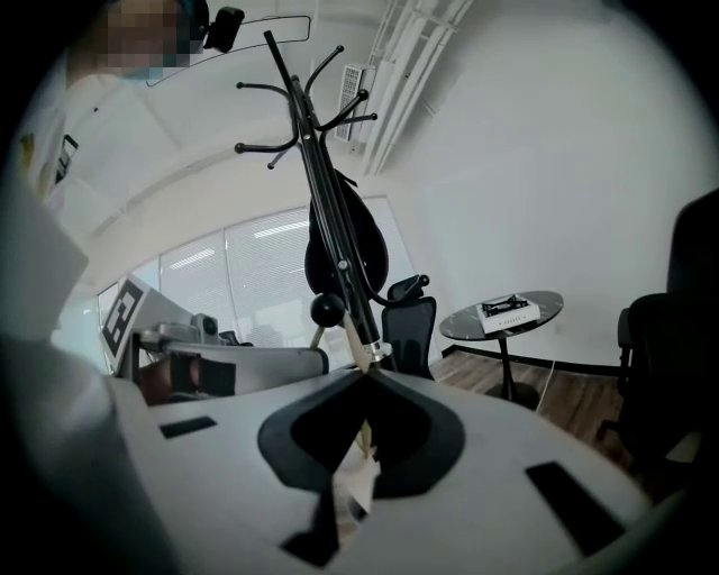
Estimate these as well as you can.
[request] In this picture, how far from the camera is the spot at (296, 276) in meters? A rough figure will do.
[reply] 1.8 metres
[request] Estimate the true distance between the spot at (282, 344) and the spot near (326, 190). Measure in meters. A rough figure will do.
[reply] 1.9 metres
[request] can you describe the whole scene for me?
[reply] it's a wide fisheye view of a white-walled room with a wood-look floor, windows with blinds and exposed pipes along the ceiling. a black coat rack with curved hooks stands in the middle, with dark office chairs and a small round table with a white box on it to the right. part of a person with a blurred face shows at the upper left, and pale gripper parts fill the bottom.
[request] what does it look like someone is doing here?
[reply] it looks like someone is using a gripper around a black coat rack, maybe to hang something up or take it down.
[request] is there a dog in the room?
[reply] no, there's no dog in view.
